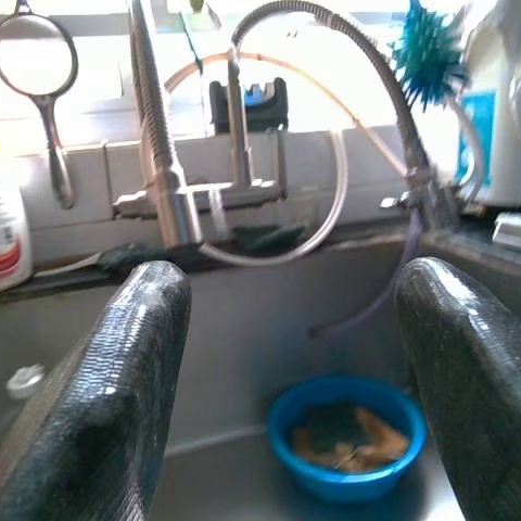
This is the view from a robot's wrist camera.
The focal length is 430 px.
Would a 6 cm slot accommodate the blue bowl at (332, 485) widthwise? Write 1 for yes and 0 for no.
0
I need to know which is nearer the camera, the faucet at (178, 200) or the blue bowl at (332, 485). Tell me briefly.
Looks like the faucet.
